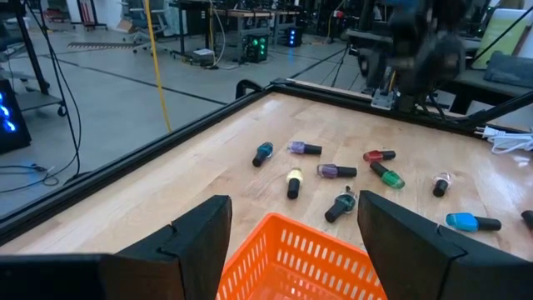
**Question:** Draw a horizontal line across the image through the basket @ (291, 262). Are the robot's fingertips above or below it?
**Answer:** above

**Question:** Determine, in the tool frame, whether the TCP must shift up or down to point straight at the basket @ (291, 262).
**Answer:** down

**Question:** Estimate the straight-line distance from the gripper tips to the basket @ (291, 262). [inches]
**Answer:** ~7.4 inches

